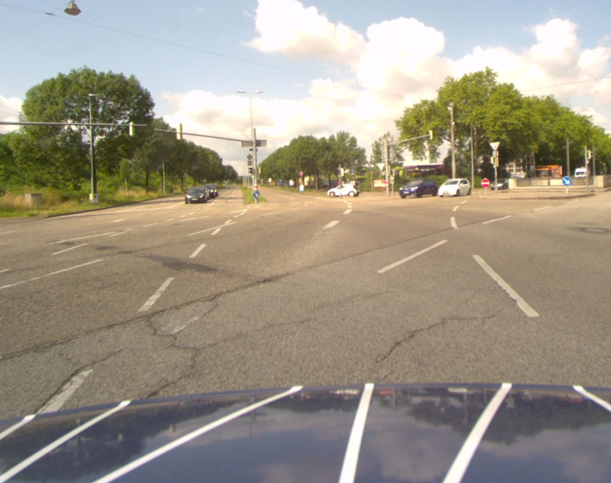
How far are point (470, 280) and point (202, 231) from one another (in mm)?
9270

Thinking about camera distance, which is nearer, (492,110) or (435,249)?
(435,249)

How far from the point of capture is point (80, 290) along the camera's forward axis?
6.85 m

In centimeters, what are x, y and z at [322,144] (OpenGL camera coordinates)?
(278, 1375, -5694)

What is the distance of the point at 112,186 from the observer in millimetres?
60748

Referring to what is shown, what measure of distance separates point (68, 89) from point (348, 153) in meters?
35.8

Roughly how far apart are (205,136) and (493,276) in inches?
1131

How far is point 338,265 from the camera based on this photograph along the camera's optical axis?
23.8 feet

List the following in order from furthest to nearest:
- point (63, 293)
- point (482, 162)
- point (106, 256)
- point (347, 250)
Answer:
point (482, 162)
point (106, 256)
point (347, 250)
point (63, 293)

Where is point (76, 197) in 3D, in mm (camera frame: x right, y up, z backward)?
(-21449, 4525, -43139)

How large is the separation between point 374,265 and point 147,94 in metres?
40.6

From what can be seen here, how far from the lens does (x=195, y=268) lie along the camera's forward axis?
780 cm

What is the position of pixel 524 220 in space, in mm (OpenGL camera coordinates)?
(8091, 717, -13867)

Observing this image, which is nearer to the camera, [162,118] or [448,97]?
[448,97]

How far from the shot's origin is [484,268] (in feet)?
21.9

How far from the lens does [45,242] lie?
14139 millimetres

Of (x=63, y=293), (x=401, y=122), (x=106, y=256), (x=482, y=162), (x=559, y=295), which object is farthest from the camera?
(x=482, y=162)

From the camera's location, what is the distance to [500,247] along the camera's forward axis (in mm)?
8445

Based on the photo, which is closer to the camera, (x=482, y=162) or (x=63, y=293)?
(x=63, y=293)

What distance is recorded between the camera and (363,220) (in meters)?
14.0

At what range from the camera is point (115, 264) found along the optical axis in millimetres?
8563

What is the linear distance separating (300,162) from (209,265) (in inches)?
2130

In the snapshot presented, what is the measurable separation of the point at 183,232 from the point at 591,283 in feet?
36.3
